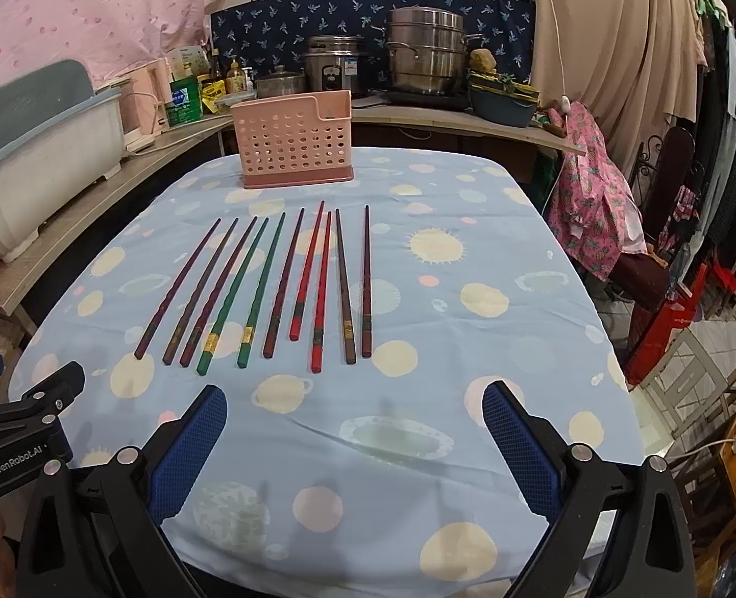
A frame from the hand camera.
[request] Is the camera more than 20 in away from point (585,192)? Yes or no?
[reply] yes
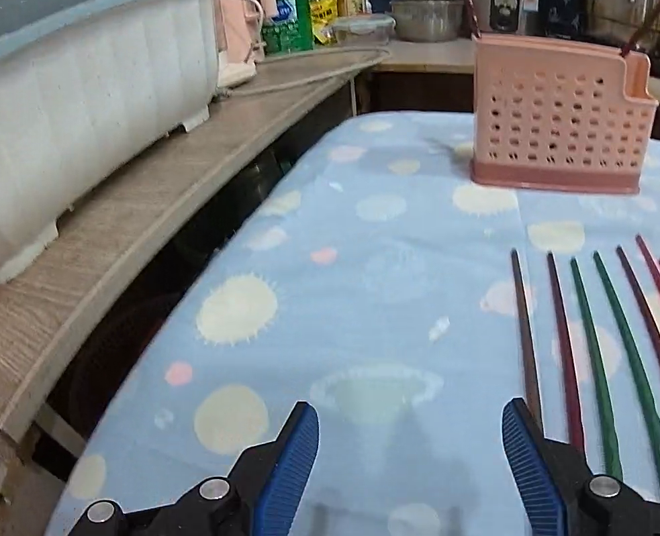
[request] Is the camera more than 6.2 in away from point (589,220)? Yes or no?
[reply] yes
